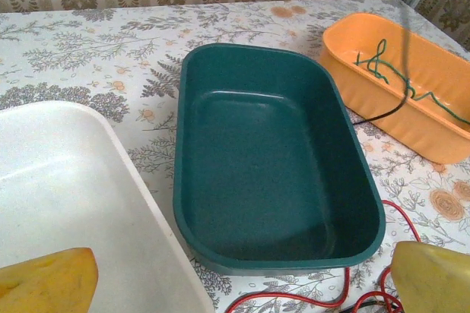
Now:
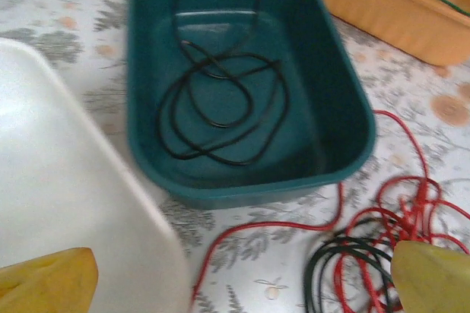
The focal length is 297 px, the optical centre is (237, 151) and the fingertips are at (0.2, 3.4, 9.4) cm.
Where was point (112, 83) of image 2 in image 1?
[151, 145]
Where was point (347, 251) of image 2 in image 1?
out of view
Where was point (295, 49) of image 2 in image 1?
[313, 134]
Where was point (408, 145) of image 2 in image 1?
[409, 234]
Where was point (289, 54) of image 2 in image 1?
[308, 138]
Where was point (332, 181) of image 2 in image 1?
[341, 266]
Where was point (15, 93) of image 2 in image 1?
[73, 146]
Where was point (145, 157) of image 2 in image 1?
[183, 217]
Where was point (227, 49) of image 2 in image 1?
[255, 126]
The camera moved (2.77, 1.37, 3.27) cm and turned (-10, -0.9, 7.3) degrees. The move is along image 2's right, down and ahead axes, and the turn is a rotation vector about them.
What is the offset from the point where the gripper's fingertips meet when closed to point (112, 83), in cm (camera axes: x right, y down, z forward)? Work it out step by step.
Same point in image 1: (151, 145)
Lens distortion: small
Without the rotation = (151, 145) rotated by (10, 0.9, -7.3) degrees = (151, 104)
Disparity in x = 151 - 112 = 39 px
Pixels from centre = 151 - 237 = -86 px
Depth = (focal length · move right - pixels from centre · move ahead) / disparity = (297 · 2.77 - (-86) · 3.27) / 39 = (822.69 - (-281.22)) / 39 = 1103.91 / 39 = 28.3 cm
Right of the camera = (x - centre x) · depth / focal length = (112 - 237) · 28.3 / 297 = -11.9 cm
Down from the camera = (y - centre y) · depth / focal length = (83 - 151) · 28.3 / 297 = -6.5 cm
Offset = (right, down, depth) - fingertips = (-11.9, -6.5, 28.3) - (0.2, 3.4, 9.4) = (-12.1, -9.9, 18.9) cm
Between the fingers? no
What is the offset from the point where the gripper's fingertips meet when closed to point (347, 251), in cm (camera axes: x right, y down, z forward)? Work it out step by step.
Same point in image 1: out of view, so can't triangulate
Depth ≈ 19.9 cm
Right of the camera = (x - centre x) · depth / focal length = (347 - 237) · 19.9 / 297 = 7.4 cm
Down from the camera = (y - centre y) · depth / focal length = (251 - 151) · 19.9 / 297 = 6.7 cm
Offset = (right, down, depth) - fingertips = (7.4, 6.7, 19.9) - (0.2, 3.4, 9.4) = (7.2, 3.3, 10.5) cm
Between the fingers? no
